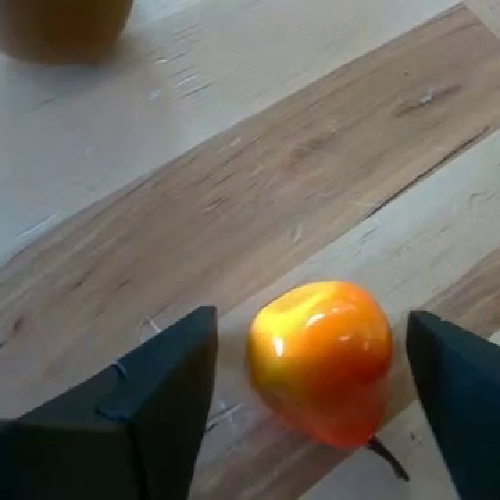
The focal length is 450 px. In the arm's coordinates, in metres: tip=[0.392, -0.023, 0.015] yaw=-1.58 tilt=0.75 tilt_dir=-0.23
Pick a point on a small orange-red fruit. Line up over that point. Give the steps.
Small orange-red fruit: at (322, 357)
Spot straight below the gripper: (309, 332)
Error right in the image ≈ -0.003 m
Error up in the image ≈ -0.009 m
Image right, in the arm's axes = (cos(yaw), sin(yaw)) = (cos(-1.58), sin(-1.58)) = (-0.009, -1.000)
Image up, in the arm's axes = (-sin(yaw), cos(yaw)) = (1.000, -0.009)
Move = error right * image right + error up * image up = -0.003 * (-0.009, -1.000) + (-0.009) * (1.000, -0.009) = (-0.009, 0.003) m
Goal = tip + move = (0.392, -0.023) + (-0.009, 0.003) = (0.383, -0.020) m
Length of the move = sqrt((-0.009)^2 + 0.003^2) = 0.009 m
Lined up before moving (within 0.02 m)? 0.009 < 0.02, so yes
